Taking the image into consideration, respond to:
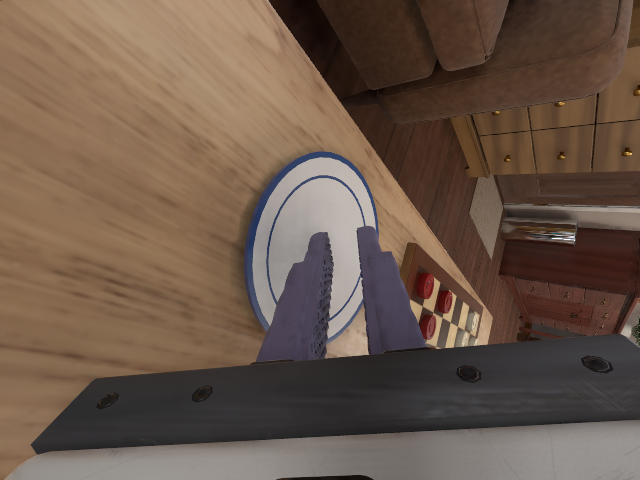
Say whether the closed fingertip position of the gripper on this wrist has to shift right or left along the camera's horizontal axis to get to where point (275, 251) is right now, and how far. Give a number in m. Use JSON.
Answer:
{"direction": "left", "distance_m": 0.044}

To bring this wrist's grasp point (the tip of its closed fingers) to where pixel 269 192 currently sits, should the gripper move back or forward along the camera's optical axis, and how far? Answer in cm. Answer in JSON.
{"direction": "back", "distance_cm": 1.9}

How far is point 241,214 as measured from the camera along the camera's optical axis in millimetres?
192

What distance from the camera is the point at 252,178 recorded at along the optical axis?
0.195m

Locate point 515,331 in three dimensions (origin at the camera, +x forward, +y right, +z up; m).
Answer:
(3.727, 2.276, -1.065)

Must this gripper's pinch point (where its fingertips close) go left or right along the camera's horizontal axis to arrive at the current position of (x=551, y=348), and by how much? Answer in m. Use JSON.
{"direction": "right", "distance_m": 0.033}

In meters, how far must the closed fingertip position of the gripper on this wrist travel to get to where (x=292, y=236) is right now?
0.036

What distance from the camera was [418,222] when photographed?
0.383 m

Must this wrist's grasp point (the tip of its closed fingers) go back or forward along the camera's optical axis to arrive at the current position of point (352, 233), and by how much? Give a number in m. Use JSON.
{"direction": "forward", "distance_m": 0.059}

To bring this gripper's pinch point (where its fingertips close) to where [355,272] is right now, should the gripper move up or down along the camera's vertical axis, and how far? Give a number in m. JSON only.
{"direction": "down", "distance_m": 0.023}

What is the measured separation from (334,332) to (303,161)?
0.439 ft

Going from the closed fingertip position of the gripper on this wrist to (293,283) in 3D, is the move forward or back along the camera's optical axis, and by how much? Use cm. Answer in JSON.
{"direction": "back", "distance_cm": 6.5}

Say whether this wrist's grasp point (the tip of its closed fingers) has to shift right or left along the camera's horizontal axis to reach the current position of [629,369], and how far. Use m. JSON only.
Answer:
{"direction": "right", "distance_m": 0.042}

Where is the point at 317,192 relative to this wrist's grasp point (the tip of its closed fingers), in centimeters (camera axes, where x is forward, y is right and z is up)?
(2.0, -1.8, 3.8)

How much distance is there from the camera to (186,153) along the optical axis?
0.535 ft

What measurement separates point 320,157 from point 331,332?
5.23 inches

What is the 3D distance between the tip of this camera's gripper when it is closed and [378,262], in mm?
62

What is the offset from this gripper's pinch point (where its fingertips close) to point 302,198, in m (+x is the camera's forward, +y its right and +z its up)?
(0.009, -0.028, 0.032)

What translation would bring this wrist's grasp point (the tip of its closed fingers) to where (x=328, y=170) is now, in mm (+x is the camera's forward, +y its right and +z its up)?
(22, -10, 54)

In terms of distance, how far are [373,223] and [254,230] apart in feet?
0.425
